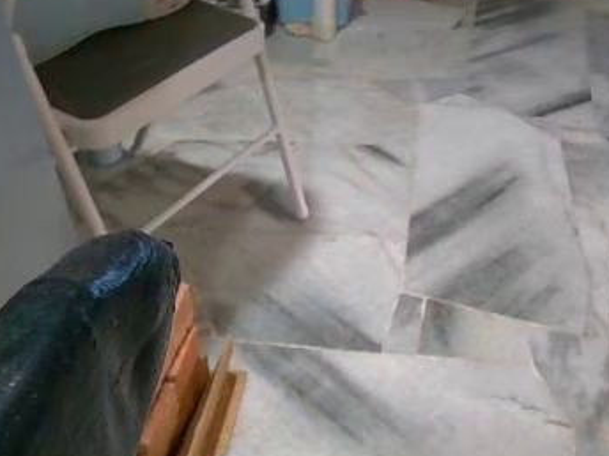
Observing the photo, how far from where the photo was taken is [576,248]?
1.27 meters

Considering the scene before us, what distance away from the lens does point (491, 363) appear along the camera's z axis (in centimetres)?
107.3

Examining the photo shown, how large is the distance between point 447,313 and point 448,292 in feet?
0.17

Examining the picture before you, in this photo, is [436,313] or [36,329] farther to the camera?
[436,313]

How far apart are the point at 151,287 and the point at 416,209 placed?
4.248ft

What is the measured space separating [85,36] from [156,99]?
137 millimetres

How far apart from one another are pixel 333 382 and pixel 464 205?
0.49 meters

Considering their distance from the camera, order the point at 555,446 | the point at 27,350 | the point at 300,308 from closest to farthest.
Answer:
1. the point at 27,350
2. the point at 555,446
3. the point at 300,308

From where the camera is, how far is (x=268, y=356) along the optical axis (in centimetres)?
109.6

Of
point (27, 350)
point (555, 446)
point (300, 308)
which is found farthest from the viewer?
point (300, 308)

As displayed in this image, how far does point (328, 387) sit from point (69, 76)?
0.55 meters

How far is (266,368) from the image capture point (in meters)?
1.08

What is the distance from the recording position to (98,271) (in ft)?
0.28

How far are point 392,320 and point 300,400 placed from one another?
0.683 ft

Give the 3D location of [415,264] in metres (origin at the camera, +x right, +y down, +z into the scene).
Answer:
(0.192, 0.062, 1.245)

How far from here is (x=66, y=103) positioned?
2.989 feet

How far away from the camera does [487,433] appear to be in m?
0.98

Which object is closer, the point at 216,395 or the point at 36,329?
the point at 36,329

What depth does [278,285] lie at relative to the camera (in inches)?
47.81

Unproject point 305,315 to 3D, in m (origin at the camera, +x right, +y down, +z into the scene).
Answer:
(0.002, 0.139, 1.158)

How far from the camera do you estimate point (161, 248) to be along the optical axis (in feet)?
0.33

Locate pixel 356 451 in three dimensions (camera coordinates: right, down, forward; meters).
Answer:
(0.070, 0.299, 0.967)

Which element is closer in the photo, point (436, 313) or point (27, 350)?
point (27, 350)
